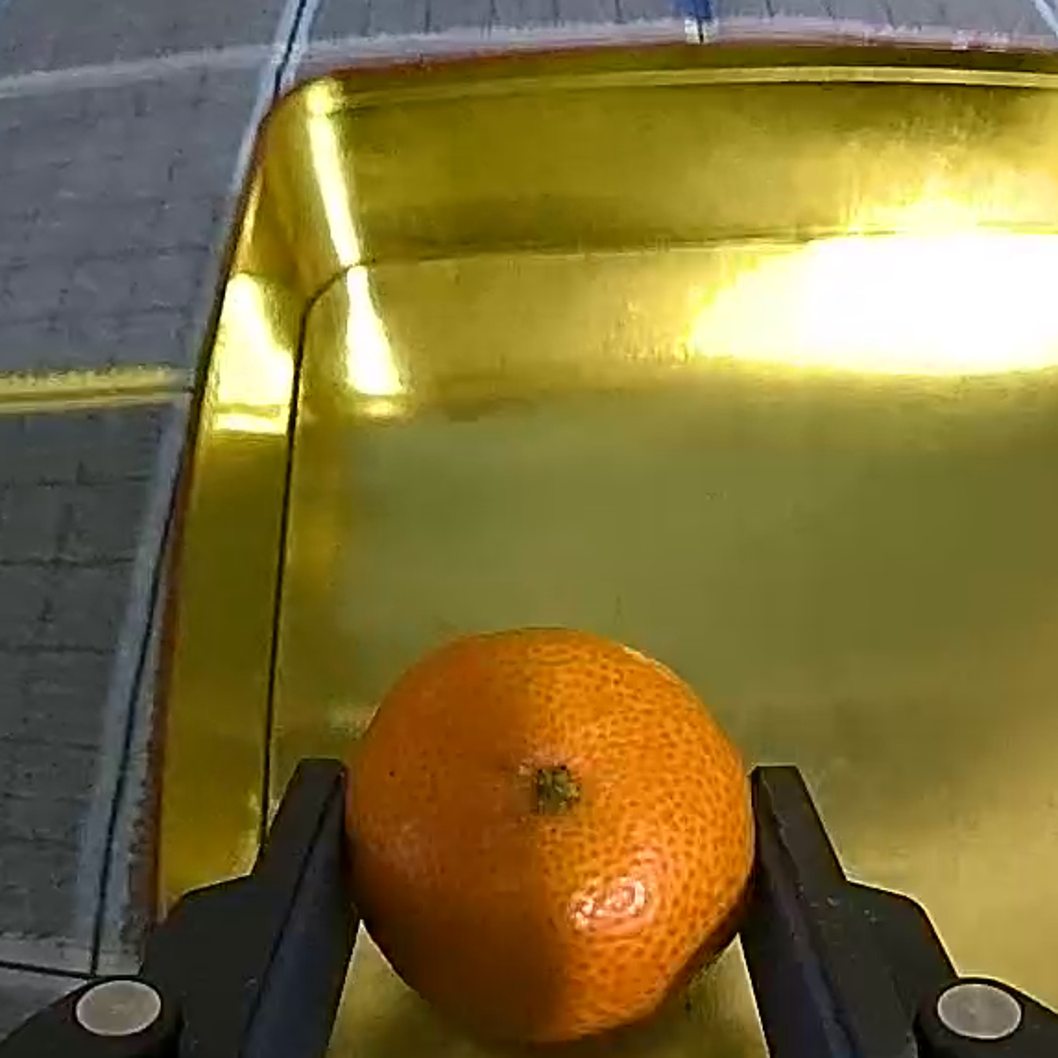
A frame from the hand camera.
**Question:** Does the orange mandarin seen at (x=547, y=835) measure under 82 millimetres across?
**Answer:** yes

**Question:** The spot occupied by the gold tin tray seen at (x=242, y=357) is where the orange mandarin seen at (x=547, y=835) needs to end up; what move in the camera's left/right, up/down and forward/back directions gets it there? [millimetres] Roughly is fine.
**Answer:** left 45 millimetres / up 50 millimetres / forward 67 millimetres

